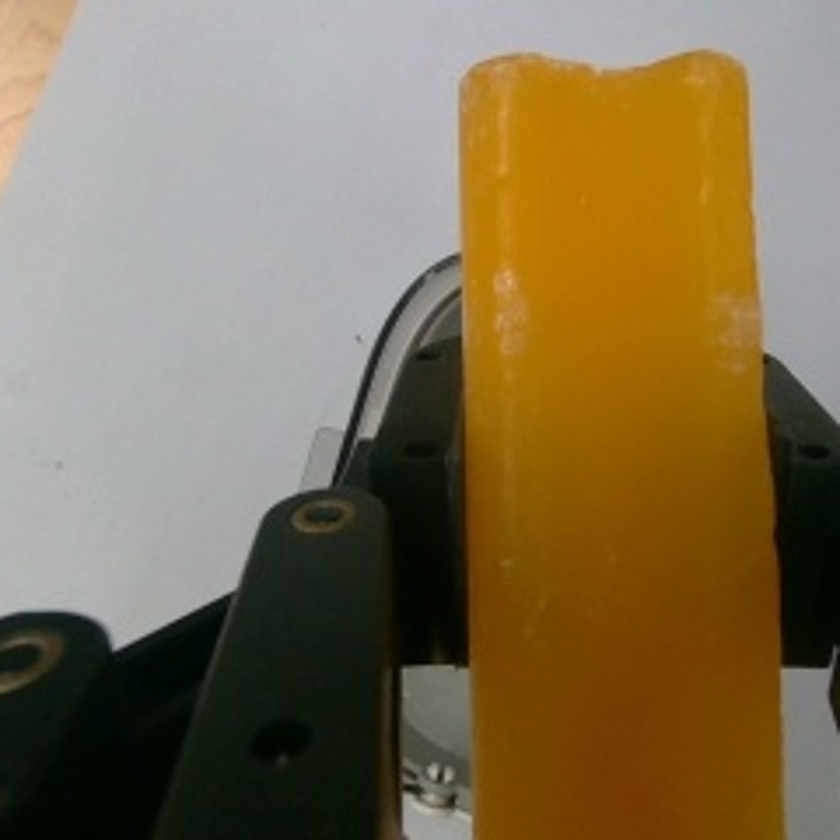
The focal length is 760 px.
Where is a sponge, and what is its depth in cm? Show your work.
Position in the image: (610, 474)
Opposite edges: (467, 451), (768, 445)
Size in pixels = sqrt((768 - 467)**2 + (451 - 445)**2) = 301 px
Actual size ~ 3.2 cm
Distance = focal length * actual size / size in pixels = 760 * 3.2 / 301 = 8.1 cm
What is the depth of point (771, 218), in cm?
22.4
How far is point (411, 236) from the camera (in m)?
0.234
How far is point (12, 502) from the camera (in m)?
0.234
